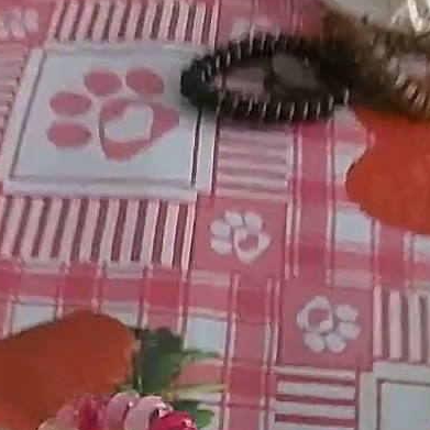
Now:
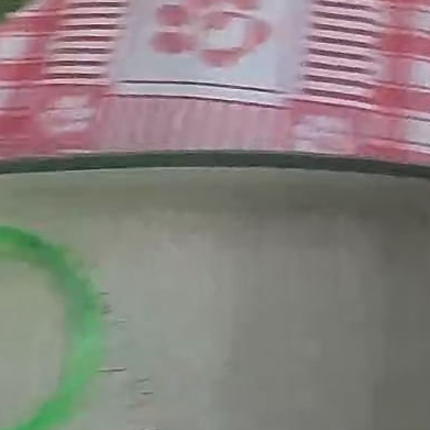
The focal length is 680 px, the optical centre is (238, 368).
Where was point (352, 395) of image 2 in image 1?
out of view
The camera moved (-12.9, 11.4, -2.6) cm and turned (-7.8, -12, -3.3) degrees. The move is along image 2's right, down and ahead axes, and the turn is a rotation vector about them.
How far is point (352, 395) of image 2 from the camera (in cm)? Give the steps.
Match in image 1: out of view, so can't triangulate
Estimated depth ≈ 21.3 cm
